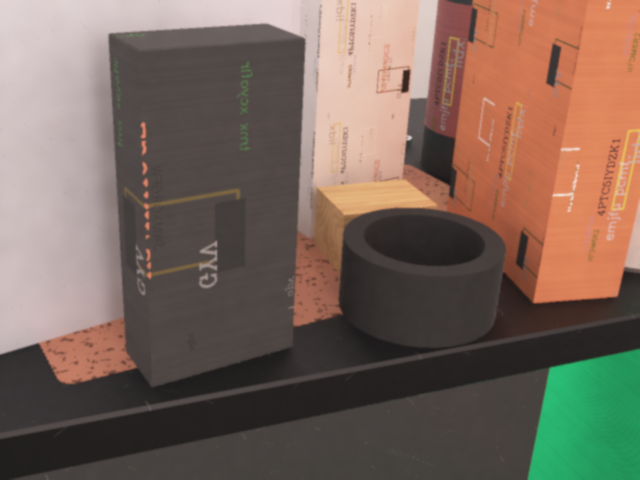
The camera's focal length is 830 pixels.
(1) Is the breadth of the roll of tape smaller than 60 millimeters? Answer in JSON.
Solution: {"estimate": false}
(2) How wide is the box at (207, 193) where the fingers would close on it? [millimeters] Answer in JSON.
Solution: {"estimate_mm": 95}
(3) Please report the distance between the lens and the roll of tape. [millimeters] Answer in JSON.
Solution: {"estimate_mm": 479}
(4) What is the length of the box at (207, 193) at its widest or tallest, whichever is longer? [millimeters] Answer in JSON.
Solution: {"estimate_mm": 182}
